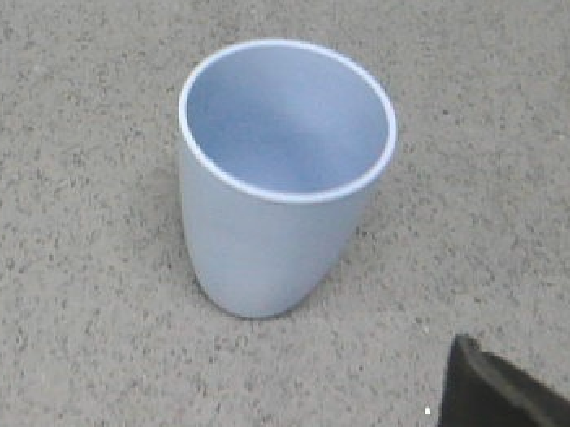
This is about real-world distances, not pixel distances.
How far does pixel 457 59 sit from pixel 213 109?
0.706ft

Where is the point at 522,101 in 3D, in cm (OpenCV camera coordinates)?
(13.2, -6.3, 46.5)

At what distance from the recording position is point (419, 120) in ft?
1.456

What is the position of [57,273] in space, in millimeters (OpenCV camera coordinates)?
(-103, 27, 353)

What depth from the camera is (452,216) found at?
40.6 cm

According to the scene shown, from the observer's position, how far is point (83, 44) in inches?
17.46

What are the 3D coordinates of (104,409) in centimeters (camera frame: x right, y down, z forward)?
(-7.3, 8.0, 31.9)

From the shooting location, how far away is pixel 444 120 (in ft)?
1.464

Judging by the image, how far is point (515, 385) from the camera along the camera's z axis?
10.0 centimetres

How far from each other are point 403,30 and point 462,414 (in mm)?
406

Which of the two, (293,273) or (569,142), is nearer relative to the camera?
(293,273)

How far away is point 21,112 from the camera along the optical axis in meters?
0.407

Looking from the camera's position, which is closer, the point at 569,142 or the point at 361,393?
the point at 361,393

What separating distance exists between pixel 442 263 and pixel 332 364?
0.262 ft

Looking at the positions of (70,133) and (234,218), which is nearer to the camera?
(234,218)

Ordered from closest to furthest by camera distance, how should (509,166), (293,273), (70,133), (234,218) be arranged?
1. (234,218)
2. (293,273)
3. (70,133)
4. (509,166)

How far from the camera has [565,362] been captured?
366mm

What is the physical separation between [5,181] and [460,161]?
0.766 ft

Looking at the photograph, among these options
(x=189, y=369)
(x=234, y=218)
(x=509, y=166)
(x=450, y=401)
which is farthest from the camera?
(x=509, y=166)

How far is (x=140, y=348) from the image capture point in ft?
1.107

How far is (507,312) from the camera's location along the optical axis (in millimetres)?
378

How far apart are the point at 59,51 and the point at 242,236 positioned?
0.699 feet

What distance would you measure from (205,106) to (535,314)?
0.604ft
